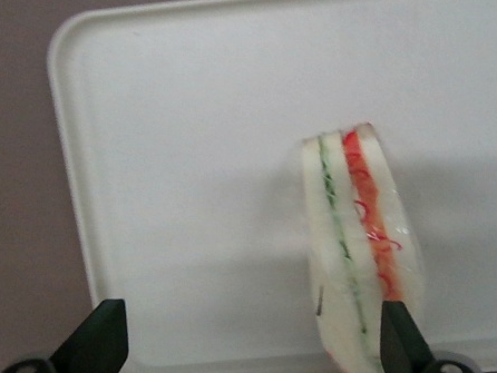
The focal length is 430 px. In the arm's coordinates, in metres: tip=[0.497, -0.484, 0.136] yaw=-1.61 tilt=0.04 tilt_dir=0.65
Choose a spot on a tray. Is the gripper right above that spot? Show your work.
Tray: pixel (185, 117)
Going straight down, the gripper lands at: (275, 219)
Gap right in the image ≈ -0.058 m
Gap up in the image ≈ 0.070 m
Image right, in the arm's axes = (cos(yaw), sin(yaw)) = (cos(-1.61), sin(-1.61)) = (-0.039, -0.999)
Image up, in the arm's axes = (-sin(yaw), cos(yaw)) = (0.999, -0.039)
Move = gap right * image right + gap up * image up = -0.058 * (-0.039, -0.999) + 0.070 * (0.999, -0.039) = (0.072, 0.055) m
Target = tip + move = (0.497, -0.484) + (0.072, 0.055) = (0.569, -0.429) m
Distance to move = sqrt(0.072^2 + 0.055^2) = 0.091 m
Lined up (within 0.02 m)? 0.091 >= 0.02, so no
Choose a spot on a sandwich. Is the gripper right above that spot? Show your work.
Sandwich: pixel (358, 251)
Going straight down, the gripper lands at: (275, 219)
Gap right in the image ≈ 0.048 m
Gap up in the image ≈ -0.003 m
Image right, in the arm's axes = (cos(yaw), sin(yaw)) = (cos(-1.61), sin(-1.61)) = (-0.039, -0.999)
Image up, in the arm's axes = (-sin(yaw), cos(yaw)) = (0.999, -0.039)
Move = gap right * image right + gap up * image up = 0.048 * (-0.039, -0.999) + (-0.003) * (0.999, -0.039) = (-0.005, -0.048) m
Target = tip + move = (0.497, -0.484) + (-0.005, -0.048) = (0.492, -0.532) m
Distance to move = sqrt((-0.005)^2 + (-0.048)^2) = 0.048 m
Lined up (within 0.02 m)? 0.048 >= 0.02, so no
